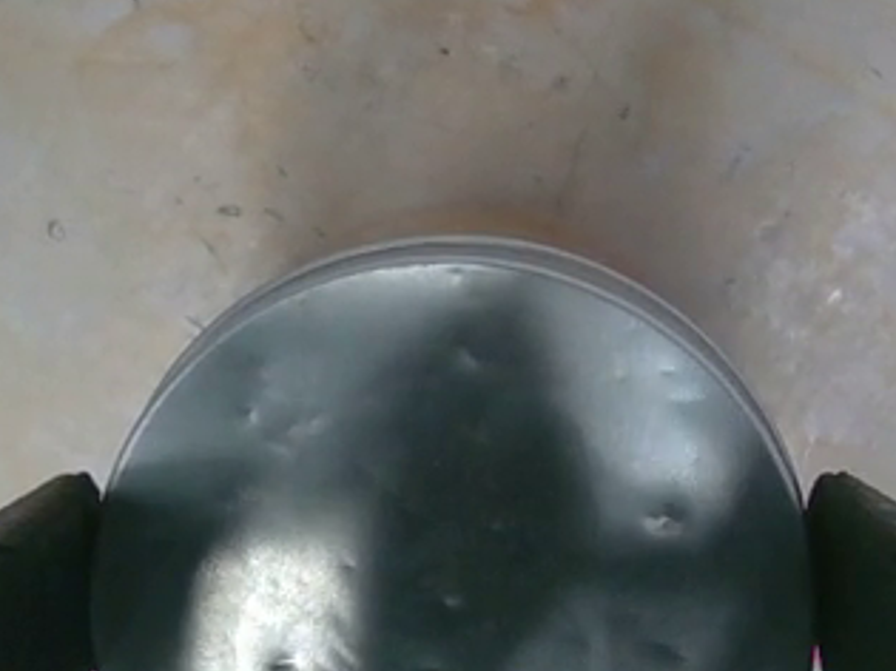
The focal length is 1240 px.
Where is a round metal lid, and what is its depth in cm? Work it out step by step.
Position in the image: (453, 589)
Endpoints: (95, 601), (809, 601)
Span in the image = 809 - 95 = 714 px
Real span ≈ 7.9 cm
Depth = focal length × real span / span in the image = 1240 × 7.9 / 714 = 13.7 cm
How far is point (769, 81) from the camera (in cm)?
19.1
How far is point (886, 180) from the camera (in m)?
0.194
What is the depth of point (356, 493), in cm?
13.4
